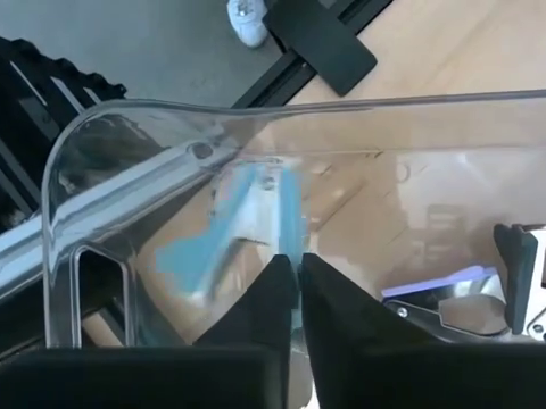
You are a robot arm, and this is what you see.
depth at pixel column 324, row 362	83 mm.
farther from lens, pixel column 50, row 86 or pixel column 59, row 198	Pixel column 50, row 86.
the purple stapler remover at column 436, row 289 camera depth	177 mm.
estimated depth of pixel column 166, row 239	224 mm.
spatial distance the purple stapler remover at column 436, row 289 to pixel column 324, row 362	116 mm.
